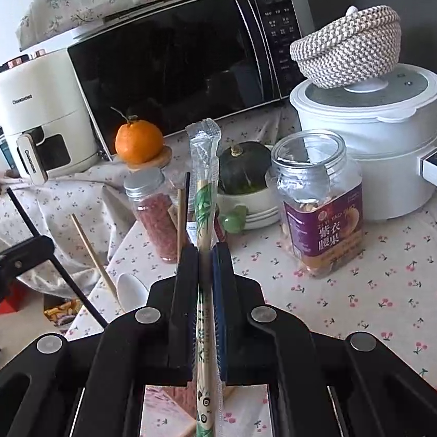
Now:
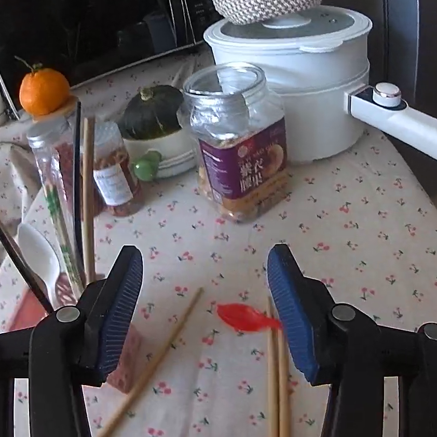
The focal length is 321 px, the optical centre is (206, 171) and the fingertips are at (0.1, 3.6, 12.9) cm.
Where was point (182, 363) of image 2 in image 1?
[249, 398]
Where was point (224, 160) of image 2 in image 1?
[305, 223]
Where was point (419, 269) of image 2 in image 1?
out of view
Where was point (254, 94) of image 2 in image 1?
[335, 165]
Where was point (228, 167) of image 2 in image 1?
[309, 229]
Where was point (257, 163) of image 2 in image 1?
[335, 225]
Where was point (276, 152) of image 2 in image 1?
[353, 215]
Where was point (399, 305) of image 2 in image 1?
out of view
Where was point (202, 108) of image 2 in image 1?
[288, 176]
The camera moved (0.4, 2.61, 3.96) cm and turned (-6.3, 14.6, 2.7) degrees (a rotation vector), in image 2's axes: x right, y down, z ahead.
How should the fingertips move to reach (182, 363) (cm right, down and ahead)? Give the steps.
In image 1: (249, 398)
Lens distortion: too large to triangulate
Estimated depth ≈ 25.1 cm
Right of the camera ≈ -2.2 cm
Down from the camera ≈ 17.2 cm
Offset = (right, down, depth) - fingertips = (-2.2, 17.2, 25.1) - (0.1, 3.6, 12.9) = (-2.3, 13.6, 12.2) cm
Is that point where the fingertips would close? no
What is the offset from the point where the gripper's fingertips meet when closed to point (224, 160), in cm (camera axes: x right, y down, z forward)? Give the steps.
In image 1: (305, 223)
Lens distortion: too large to triangulate
Estimated depth ≈ 31.5 cm
Right of the camera = (x - centre x) · depth / focal length = (224 - 206) · 31.5 / 321 = 1.8 cm
Down from the camera = (y - centre y) · depth / focal length = (160 - 171) · 31.5 / 321 = -1.1 cm
Offset = (right, down, depth) - fingertips = (1.8, -1.1, 31.5) - (0.1, 3.6, 12.9) = (1.7, -4.7, 18.6) cm
Is that point where the fingertips would close? no
